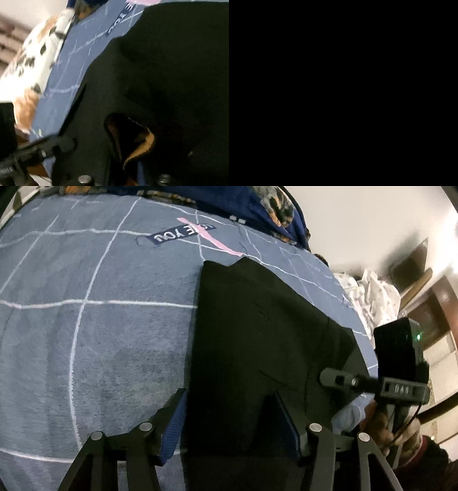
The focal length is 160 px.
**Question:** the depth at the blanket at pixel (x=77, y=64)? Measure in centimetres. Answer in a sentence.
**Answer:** Its depth is about 38.1 cm.

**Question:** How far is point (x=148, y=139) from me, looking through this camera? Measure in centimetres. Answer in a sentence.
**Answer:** Point (x=148, y=139) sits about 9.6 cm away.

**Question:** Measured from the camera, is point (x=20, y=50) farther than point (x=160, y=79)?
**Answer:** Yes.

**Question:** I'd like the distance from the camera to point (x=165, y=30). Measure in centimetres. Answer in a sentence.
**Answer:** The camera is 15.1 cm from point (x=165, y=30).

